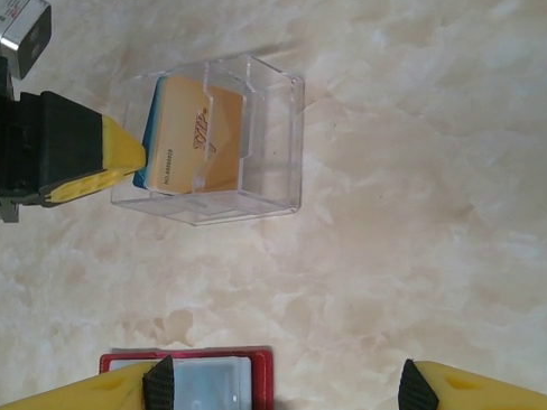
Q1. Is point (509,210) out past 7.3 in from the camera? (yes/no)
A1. Yes.

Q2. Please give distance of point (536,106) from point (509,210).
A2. 61 mm.

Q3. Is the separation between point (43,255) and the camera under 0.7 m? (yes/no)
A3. Yes.

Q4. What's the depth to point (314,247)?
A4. 289 mm.

